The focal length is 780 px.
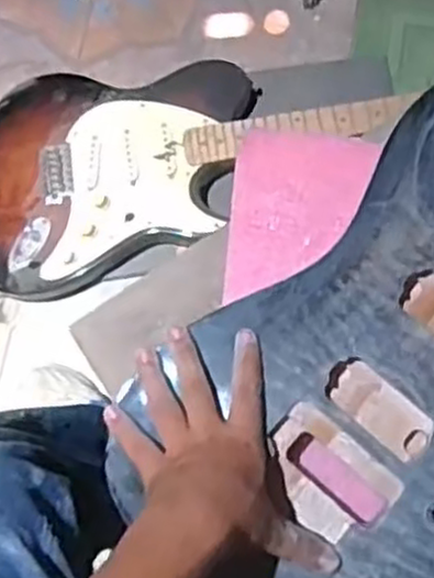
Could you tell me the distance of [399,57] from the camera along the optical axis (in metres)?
1.10

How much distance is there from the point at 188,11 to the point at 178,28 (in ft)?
0.10

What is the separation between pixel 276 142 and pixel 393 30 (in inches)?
23.48

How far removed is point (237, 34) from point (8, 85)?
345mm

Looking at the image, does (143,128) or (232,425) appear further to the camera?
(143,128)

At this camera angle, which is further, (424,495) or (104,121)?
(104,121)

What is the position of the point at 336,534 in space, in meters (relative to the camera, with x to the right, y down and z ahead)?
(0.085, 0.173, 0.558)

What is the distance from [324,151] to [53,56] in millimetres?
669

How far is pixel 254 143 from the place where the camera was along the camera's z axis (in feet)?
2.14

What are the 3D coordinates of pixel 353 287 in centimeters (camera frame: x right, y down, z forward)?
(10.3, -0.1, 58.1)

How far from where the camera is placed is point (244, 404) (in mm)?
557

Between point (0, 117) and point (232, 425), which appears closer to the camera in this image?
point (232, 425)

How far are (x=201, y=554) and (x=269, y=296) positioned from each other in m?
0.21

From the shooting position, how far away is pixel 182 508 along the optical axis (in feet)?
1.52

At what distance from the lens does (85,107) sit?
3.556 ft

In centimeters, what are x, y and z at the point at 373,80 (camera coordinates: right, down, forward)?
(22.6, -30.2, 109.9)

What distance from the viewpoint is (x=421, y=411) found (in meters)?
0.57

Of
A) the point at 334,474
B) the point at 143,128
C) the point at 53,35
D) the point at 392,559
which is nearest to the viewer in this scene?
the point at 392,559

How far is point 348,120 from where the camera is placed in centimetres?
101.9

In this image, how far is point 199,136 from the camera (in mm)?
1058

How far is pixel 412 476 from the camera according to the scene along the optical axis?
1.796ft

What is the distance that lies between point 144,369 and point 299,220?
177 millimetres

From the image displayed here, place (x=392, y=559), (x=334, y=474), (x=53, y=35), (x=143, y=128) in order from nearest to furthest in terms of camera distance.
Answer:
(x=392, y=559)
(x=334, y=474)
(x=143, y=128)
(x=53, y=35)
